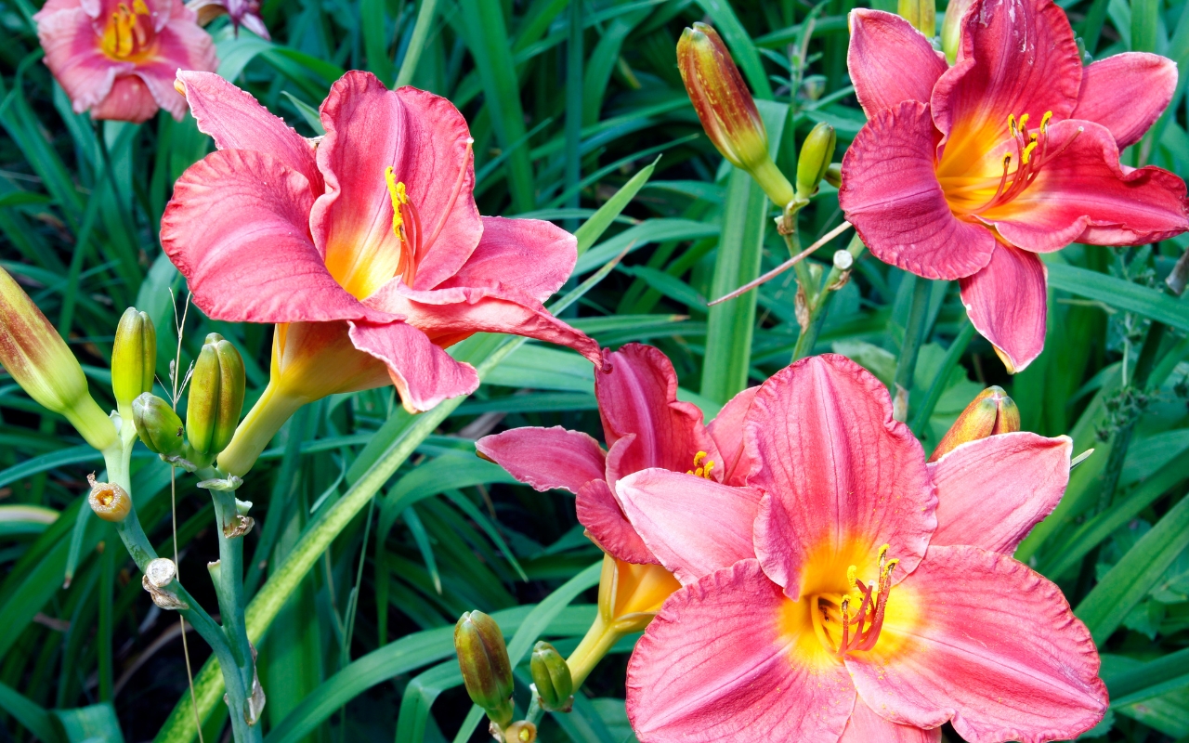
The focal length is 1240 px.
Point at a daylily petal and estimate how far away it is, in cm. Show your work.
Pixel: (835, 475)
Edge pixels: (814, 357), (844, 587)
Span in the image = sqrt((844 - 814)^2 + (587 - 357)^2) = 232 px
Physical span: about 5.5 cm
Distance from the camera = focal length * physical span / span in the image = 1240 * 5.5 / 232 = 29.4 cm
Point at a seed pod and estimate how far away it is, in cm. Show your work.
Pixel: (215, 396)
Edge pixels: (207, 455), (223, 338)
Span in the image = sqrt((223 - 207)^2 + (455 - 338)^2) = 118 px
Physical span: about 2.7 cm
Distance from the camera = focal length * physical span / span in the image = 1240 * 2.7 / 118 = 28.4 cm
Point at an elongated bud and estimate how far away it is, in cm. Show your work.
Pixel: (726, 107)
Edge pixels: (686, 29), (781, 204)
Span in the image = sqrt((781 - 686)^2 + (204 - 29)^2) = 199 px
Physical span: about 6.0 cm
Distance from the camera = focal length * physical span / span in the image = 1240 * 6.0 / 199 = 37.4 cm
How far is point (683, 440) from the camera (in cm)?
32.6
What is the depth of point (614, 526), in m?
0.300
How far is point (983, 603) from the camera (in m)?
0.293
